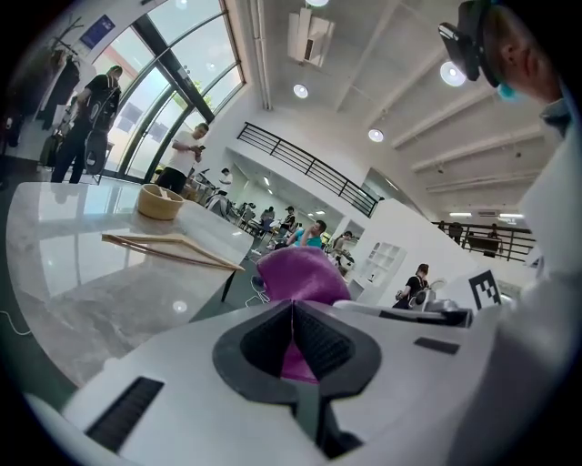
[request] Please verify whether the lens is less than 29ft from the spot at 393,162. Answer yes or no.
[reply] yes
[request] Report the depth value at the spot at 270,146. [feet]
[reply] 15.5ft
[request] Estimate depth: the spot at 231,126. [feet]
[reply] 13.0ft
